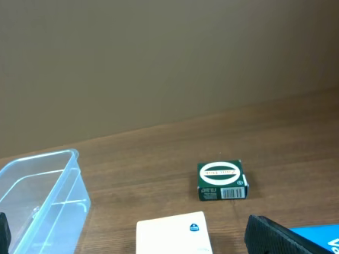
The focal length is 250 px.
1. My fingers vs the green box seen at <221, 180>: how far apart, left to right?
Looks like 12.2 centimeters to the right.
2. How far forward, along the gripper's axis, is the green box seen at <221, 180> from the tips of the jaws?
About 22.2 centimeters along the axis.
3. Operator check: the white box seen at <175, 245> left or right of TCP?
Right!
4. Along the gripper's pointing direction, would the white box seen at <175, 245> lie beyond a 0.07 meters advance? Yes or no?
Yes
